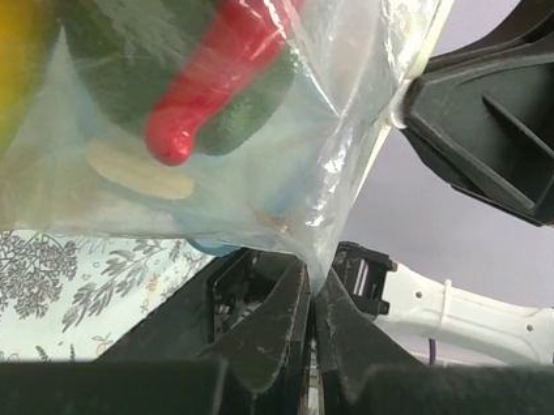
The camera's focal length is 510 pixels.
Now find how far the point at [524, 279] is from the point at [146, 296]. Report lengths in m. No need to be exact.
About 0.62 metres
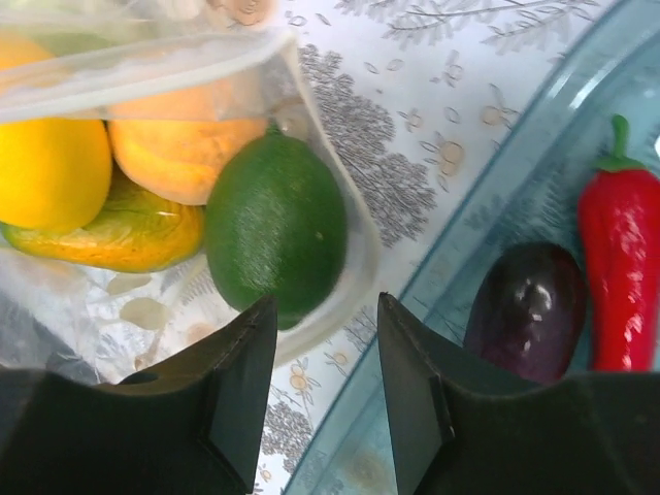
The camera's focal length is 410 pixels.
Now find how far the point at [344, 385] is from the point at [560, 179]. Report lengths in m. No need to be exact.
About 0.18 metres
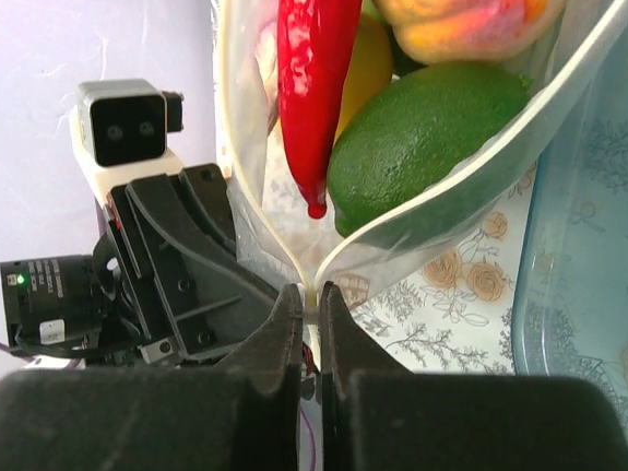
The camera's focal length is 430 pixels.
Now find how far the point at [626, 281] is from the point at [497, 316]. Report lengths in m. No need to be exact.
About 0.08 metres
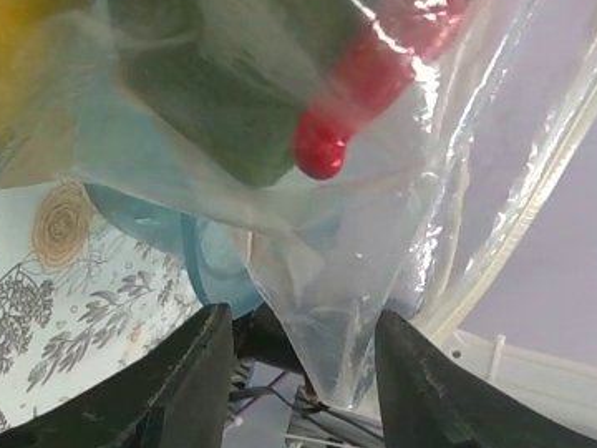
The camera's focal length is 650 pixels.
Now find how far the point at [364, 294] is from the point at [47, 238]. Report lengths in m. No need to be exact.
About 0.19 metres
